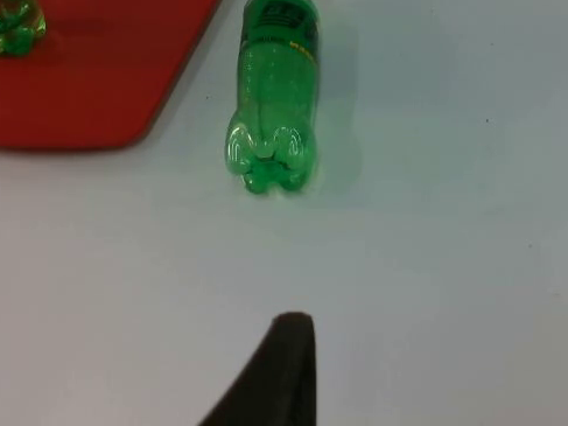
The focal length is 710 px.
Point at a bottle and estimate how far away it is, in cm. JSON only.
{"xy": [270, 148], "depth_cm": 46.0}
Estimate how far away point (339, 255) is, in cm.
46.0
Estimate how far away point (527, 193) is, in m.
0.483
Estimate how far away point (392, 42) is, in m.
0.594
